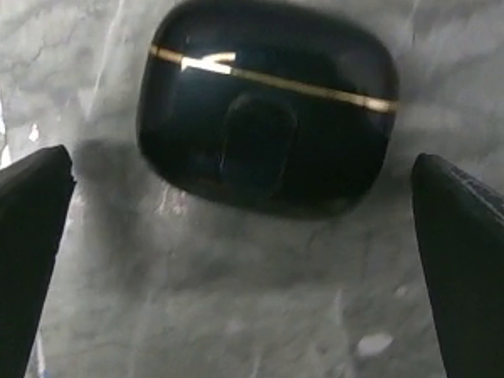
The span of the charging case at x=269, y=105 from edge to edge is 5 centimetres.
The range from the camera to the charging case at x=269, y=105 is 13 centimetres.
